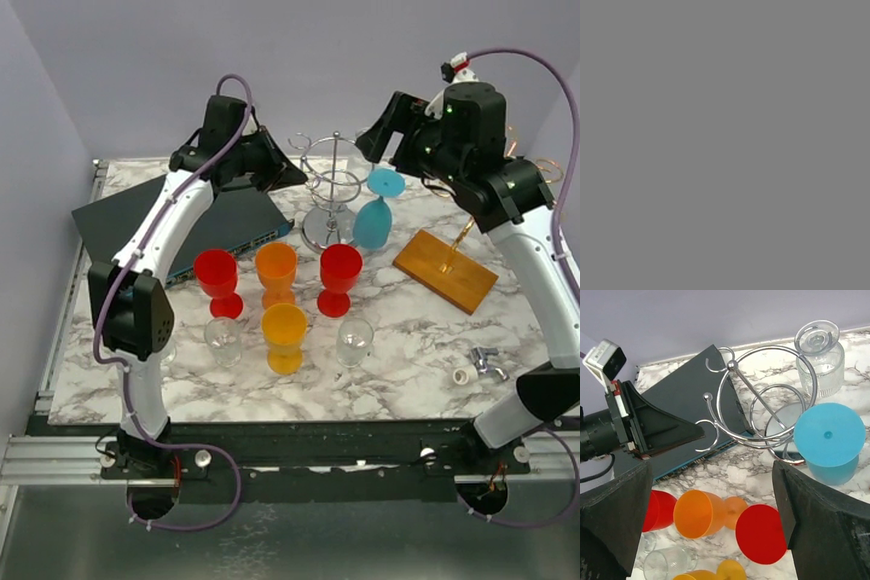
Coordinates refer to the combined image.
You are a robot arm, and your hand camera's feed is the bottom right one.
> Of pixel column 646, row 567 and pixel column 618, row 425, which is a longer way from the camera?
pixel column 646, row 567
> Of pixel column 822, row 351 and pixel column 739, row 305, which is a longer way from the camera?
pixel column 739, row 305
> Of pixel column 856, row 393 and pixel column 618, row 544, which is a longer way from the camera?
pixel column 856, row 393
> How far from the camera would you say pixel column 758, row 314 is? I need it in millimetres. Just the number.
557
